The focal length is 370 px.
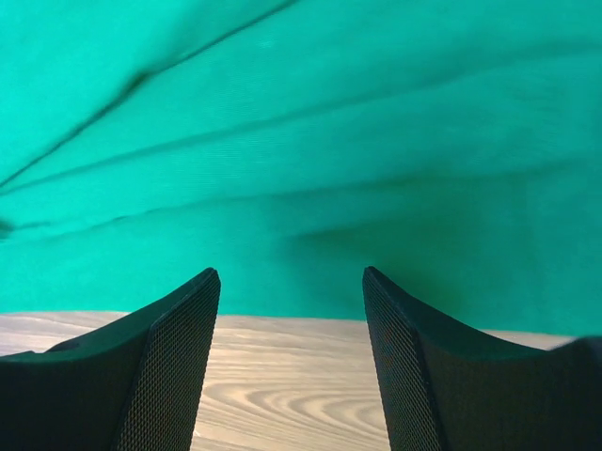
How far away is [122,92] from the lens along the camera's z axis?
0.590 feet

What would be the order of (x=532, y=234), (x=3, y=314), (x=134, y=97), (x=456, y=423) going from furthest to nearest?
1. (x=3, y=314)
2. (x=134, y=97)
3. (x=532, y=234)
4. (x=456, y=423)

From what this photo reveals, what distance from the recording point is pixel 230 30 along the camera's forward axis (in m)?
0.149

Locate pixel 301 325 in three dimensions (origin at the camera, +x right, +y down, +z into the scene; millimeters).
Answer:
(-1, 50, 189)

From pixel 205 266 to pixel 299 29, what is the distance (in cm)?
12.4

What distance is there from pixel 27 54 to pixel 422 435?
248mm

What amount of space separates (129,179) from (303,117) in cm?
10.7

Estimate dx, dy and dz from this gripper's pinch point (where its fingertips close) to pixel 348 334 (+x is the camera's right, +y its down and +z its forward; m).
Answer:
(0.027, 0.032, 0.031)

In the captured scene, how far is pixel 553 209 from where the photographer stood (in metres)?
0.128

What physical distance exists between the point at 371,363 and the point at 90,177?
0.598 feet

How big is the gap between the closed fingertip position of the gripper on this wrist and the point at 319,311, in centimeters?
4.1

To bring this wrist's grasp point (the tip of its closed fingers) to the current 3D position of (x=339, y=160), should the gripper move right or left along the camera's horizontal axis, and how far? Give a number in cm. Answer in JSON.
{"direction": "right", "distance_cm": 2.0}

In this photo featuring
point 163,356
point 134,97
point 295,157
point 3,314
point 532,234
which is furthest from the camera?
point 3,314

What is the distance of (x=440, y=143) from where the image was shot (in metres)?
0.135

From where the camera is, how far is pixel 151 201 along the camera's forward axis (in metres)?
0.198

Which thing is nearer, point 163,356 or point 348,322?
point 163,356

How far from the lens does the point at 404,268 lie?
0.515 ft

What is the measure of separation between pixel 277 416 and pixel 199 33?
8.14 inches

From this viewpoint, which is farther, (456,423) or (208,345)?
(208,345)

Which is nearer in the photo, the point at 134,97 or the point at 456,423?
the point at 456,423

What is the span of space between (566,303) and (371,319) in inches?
2.88

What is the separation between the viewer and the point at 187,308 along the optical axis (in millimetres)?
111

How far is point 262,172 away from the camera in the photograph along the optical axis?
0.166 metres

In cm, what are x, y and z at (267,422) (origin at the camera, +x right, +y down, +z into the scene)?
(-2.2, 11.9, 22.6)

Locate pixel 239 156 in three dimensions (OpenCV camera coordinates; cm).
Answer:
(-2.9, -3.2, 16.8)

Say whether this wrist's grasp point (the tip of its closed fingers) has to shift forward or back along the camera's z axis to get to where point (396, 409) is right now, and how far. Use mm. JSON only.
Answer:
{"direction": "back", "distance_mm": 49}

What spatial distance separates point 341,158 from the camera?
151 millimetres
